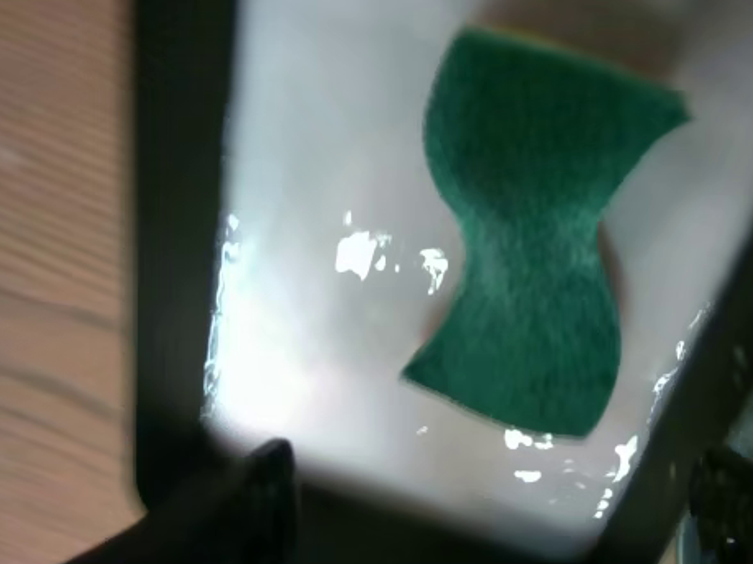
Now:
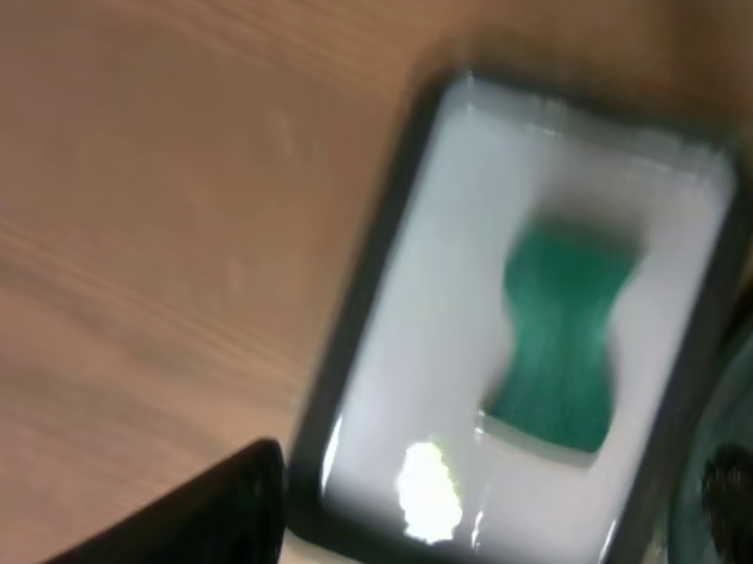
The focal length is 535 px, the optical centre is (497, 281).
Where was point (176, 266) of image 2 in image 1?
out of view
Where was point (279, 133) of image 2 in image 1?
out of view
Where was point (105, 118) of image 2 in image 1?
out of view
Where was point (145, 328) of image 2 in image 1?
out of view
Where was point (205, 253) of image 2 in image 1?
out of view
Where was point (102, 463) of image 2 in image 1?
out of view
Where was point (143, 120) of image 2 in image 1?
out of view
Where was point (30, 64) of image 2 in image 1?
out of view
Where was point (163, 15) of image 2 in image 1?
out of view
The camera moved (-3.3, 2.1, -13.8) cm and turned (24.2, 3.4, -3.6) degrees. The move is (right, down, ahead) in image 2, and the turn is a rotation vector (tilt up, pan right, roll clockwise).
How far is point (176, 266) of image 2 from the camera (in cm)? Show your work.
In image 1: out of view, so can't triangulate
Depth ≈ 33.1 cm
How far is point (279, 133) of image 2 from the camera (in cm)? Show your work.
In image 1: out of view, so can't triangulate
Depth ≈ 33.1 cm
